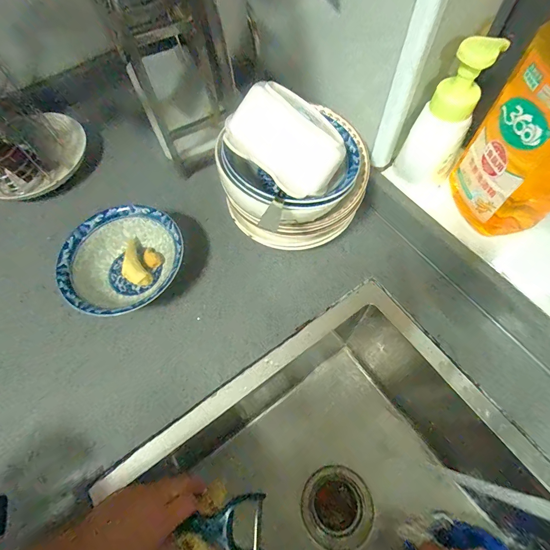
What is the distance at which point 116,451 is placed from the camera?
0.362 metres

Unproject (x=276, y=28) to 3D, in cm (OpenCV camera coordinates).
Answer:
(0.2, -33.6, 45.1)

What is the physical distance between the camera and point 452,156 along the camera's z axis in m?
0.396

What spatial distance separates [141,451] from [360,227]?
384 mm

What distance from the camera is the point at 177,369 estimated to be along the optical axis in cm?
40.3

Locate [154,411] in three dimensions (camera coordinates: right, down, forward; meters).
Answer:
(-0.139, 0.157, 0.381)

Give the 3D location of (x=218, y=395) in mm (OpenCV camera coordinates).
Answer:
(-66, 140, 386)

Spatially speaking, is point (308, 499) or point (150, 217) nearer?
point (150, 217)

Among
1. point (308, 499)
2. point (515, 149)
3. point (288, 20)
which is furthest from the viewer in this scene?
point (308, 499)

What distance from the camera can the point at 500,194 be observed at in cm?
35.0

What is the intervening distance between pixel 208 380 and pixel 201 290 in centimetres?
11.9

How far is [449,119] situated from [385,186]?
0.349ft

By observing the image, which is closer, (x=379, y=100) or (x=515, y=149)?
(x=515, y=149)

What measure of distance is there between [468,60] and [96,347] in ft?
1.708

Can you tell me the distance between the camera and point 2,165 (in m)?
0.476

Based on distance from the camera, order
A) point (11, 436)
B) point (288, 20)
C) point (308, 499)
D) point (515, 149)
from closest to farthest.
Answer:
point (515, 149) → point (11, 436) → point (288, 20) → point (308, 499)

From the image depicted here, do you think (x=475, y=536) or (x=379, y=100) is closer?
(x=379, y=100)

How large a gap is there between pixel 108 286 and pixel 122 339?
0.243 feet

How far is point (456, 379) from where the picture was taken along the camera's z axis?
0.420 m

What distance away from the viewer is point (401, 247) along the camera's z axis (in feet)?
1.437

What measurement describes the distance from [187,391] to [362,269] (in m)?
0.271

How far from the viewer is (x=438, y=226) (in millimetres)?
426

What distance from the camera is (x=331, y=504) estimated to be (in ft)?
1.703
